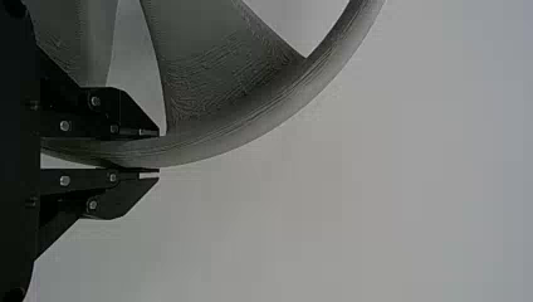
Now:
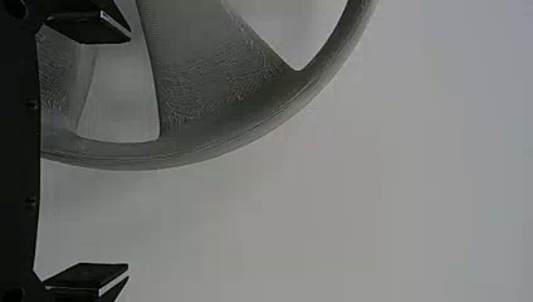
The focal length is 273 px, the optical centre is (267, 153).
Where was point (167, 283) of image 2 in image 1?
[172, 277]
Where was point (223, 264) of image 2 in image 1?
[224, 260]
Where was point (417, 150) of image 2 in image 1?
[413, 152]
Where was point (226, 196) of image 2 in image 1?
[229, 195]
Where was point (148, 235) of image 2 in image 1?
[155, 231]
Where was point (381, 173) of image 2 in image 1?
[377, 173]
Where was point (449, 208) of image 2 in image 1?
[445, 209]
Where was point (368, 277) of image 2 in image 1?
[365, 276]
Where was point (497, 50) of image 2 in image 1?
[489, 57]
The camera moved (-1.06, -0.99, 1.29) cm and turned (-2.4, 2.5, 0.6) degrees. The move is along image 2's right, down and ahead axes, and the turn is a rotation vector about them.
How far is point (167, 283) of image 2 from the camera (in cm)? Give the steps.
Same point in image 1: (172, 277)
Lens distortion: small
Without the rotation = (172, 277) rotated by (2.4, -2.5, -0.6) degrees = (162, 266)
Parallax in y = 266 − 283 = -17 px
Pixels from centre = 266 − 153 = 113 px
Depth = (focal length × move down − pixels from centre × move ahead) / parallax = (273 × (-0.99) − 113 × 1.29) / (-17) = (-270.27 − 145.77) / (-17) = -416.04 / (-17) = 24.5 cm
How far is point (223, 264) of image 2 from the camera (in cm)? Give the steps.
Same point in image 1: (224, 260)
Lens distortion: small
Without the rotation = (224, 260) rotated by (2.4, -2.5, -0.6) degrees = (214, 248)
Parallax in y = 248 − 264 = -16 px
Pixels from centre = 248 − 153 = 95 px
Depth = (focal length × move down − pixels from centre × move ahead) / parallax = (273 × (-0.99) − 95 × 1.29) / (-16) = (-270.27 − 122.55) / (-16) = -392.82 / (-16) = 24.6 cm
